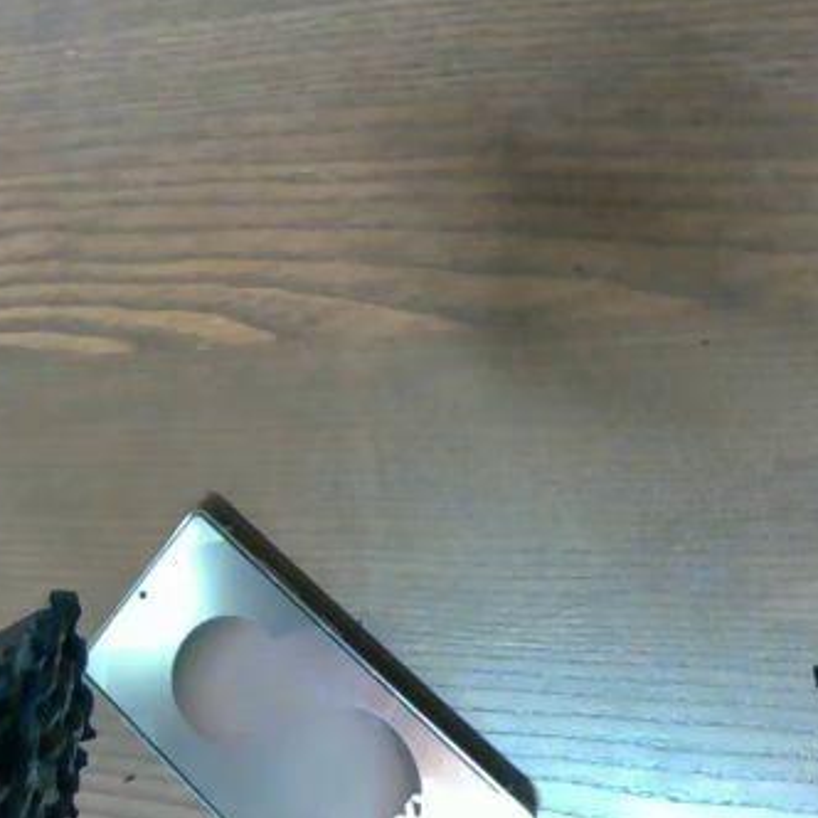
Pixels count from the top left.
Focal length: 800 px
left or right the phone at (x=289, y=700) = left
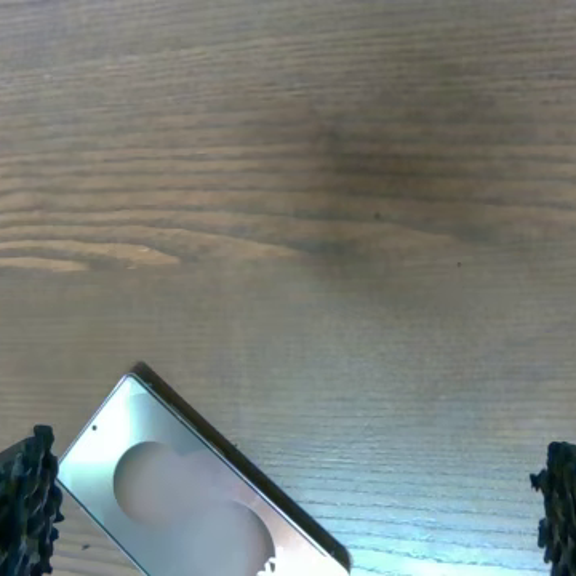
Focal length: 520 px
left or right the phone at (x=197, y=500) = left
